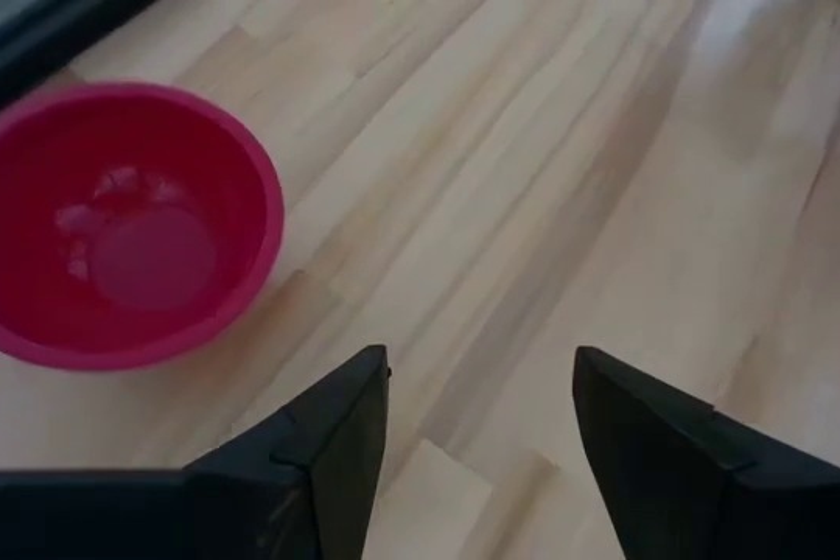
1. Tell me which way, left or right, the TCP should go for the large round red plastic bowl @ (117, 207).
Left, that's it.
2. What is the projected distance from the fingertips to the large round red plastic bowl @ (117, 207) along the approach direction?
About 12.7 cm, forward only.
